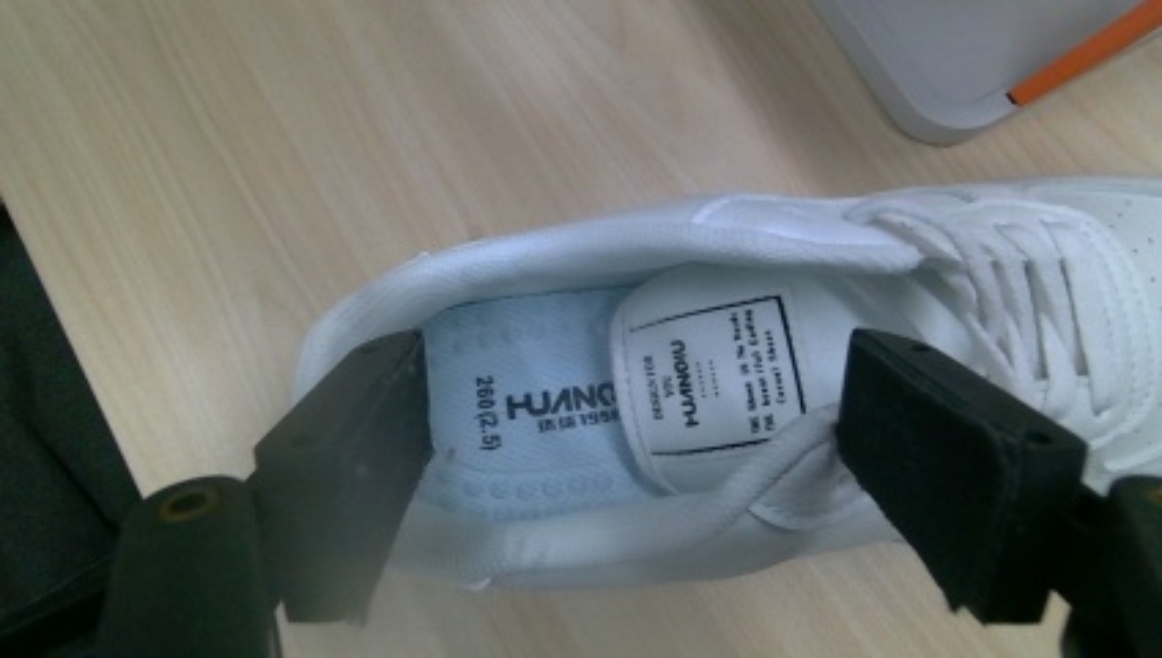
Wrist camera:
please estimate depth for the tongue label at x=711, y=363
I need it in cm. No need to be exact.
15 centimeters or so.
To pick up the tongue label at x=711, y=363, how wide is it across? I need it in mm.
Somewhere near 40 millimeters.
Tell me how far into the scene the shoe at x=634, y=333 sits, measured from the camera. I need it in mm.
About 153 millimeters.
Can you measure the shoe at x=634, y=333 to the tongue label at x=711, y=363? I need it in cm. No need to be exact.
Around 2 centimeters, point to point.
